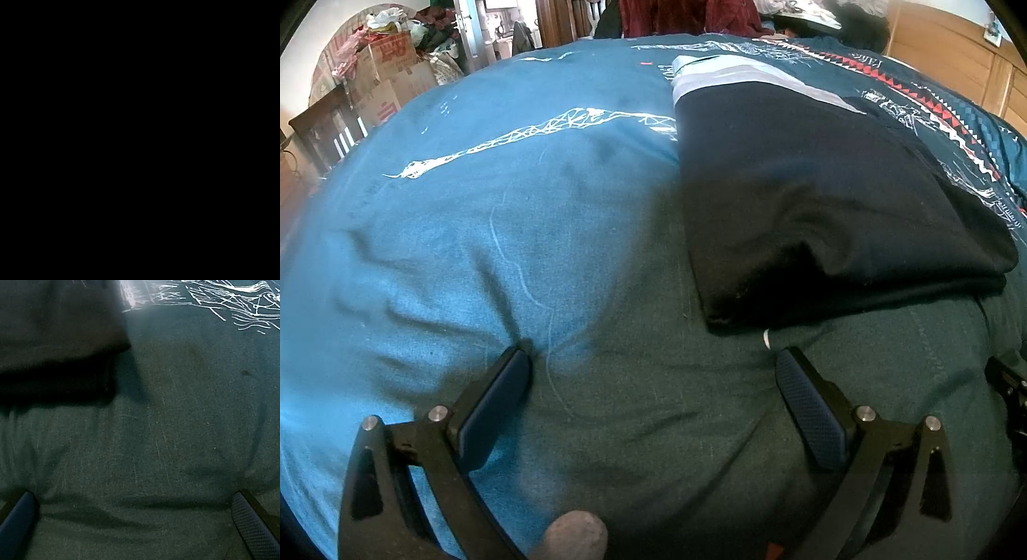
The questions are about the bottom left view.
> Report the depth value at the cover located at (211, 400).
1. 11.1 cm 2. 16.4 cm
1
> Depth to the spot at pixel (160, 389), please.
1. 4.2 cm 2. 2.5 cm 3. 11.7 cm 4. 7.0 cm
3
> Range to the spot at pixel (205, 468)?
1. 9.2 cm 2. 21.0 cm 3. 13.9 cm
1
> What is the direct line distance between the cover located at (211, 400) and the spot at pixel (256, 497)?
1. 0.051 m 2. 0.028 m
1
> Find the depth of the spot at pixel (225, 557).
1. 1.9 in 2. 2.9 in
2
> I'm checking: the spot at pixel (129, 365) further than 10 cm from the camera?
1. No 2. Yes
2
